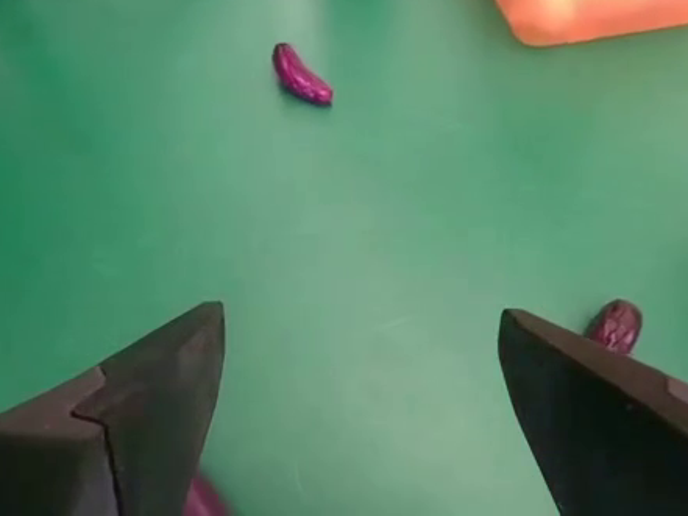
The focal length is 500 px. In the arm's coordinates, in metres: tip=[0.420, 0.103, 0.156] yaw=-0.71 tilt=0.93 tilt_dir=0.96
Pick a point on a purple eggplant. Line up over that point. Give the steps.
Purple eggplant: pixel (309, 88)
Going straight down, the gripper lands at: (385, 447)
Offset right in the picture: about -0.037 m
Offset up in the picture: about 0.233 m
Picture right, in the arm's axes = (cos(yaw), sin(yaw)) = (cos(-0.71), sin(-0.71)) = (0.758, -0.652)
Picture up, in the arm's axes = (-sin(yaw), cos(yaw)) = (0.652, 0.758)
Move = offset right * picture right + offset up * picture up = -0.037 * (0.758, -0.652) + 0.233 * (0.652, 0.758) = (0.124, 0.201) m
New position = tip + move = (0.420, 0.103) + (0.124, 0.201) = (0.544, 0.304) m
Distance to move = sqrt(0.124^2 + 0.201^2) = 0.236 m
Lined up before moving (within 0.02 m)? 0.236 >= 0.02, so no
